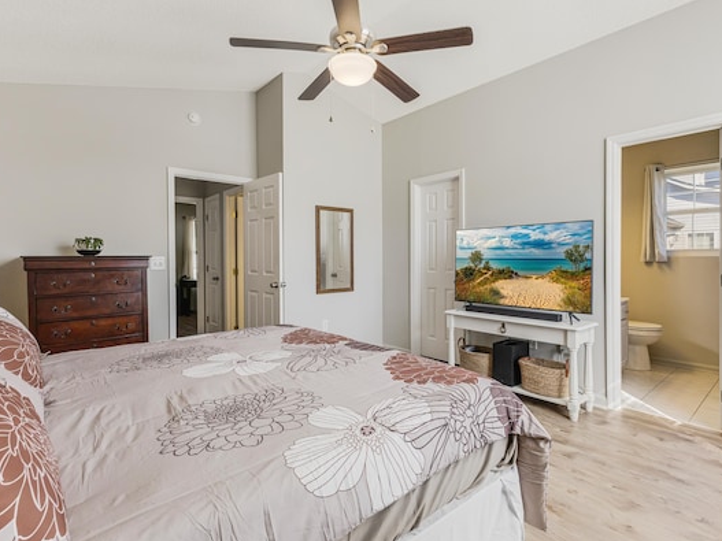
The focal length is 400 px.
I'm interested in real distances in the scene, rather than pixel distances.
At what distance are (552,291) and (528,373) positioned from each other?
0.66m

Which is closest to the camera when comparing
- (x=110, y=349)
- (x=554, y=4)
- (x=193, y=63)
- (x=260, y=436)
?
(x=260, y=436)

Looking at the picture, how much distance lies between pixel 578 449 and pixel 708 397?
5.43 feet

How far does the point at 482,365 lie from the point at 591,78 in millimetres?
2422

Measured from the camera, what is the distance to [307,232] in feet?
13.9

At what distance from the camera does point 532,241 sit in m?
3.14

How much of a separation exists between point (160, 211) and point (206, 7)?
75.1 inches

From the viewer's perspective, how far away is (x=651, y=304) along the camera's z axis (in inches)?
168

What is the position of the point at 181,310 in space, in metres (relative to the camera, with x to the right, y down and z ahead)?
(-3.24, 0.72, 7.29)

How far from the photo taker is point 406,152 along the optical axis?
4573 millimetres

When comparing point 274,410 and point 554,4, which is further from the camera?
point 554,4

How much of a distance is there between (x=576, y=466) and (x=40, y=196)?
4.32m

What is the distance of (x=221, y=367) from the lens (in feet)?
5.45

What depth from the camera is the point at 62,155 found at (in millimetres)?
3399

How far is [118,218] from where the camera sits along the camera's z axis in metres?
3.65

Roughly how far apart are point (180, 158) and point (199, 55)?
3.38 feet

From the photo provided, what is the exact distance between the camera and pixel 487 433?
135 centimetres

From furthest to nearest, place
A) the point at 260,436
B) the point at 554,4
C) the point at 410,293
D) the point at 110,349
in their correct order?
1. the point at 410,293
2. the point at 554,4
3. the point at 110,349
4. the point at 260,436

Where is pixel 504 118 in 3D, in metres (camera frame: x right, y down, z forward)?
(1.31, -1.38, 3.58)

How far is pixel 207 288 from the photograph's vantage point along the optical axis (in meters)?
5.94

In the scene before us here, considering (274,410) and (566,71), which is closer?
(274,410)

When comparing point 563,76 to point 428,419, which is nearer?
point 428,419

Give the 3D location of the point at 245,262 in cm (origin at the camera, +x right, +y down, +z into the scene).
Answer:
(-130, -9, 457)
